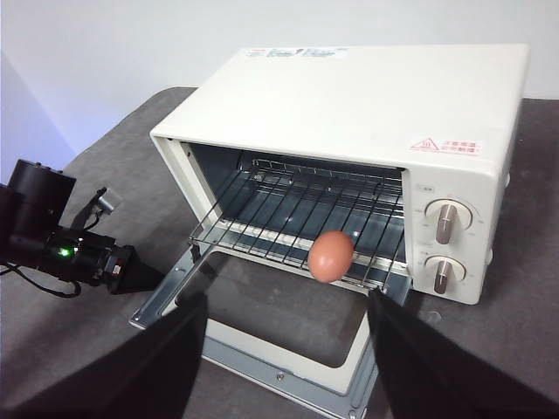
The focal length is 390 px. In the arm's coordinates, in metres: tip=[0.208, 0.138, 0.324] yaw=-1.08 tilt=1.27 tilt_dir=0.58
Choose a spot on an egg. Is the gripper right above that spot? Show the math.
Egg: at (330, 253)
Going straight down, the gripper lands: below the image
Offset right in the image ≈ -0.010 m
Offset up in the image ≈ 0.216 m
Image right, in the arm's axes = (cos(yaw), sin(yaw)) = (cos(-1.08), sin(-1.08)) = (0.471, -0.882)
Image up, in the arm's axes = (-sin(yaw), cos(yaw)) = (0.882, 0.471)
Move = offset right × image right + offset up × image up = -0.010 × (0.471, -0.882) + 0.216 × (0.882, 0.471) = (0.186, 0.111) m
Target = tip + move = (0.208, 0.138) + (0.186, 0.111) = (0.394, 0.249) m
Length of the move = √(0.186² + 0.111²) = 0.217 m
Lined up (within 0.02 m)? 0.217 ≥ 0.02, so no
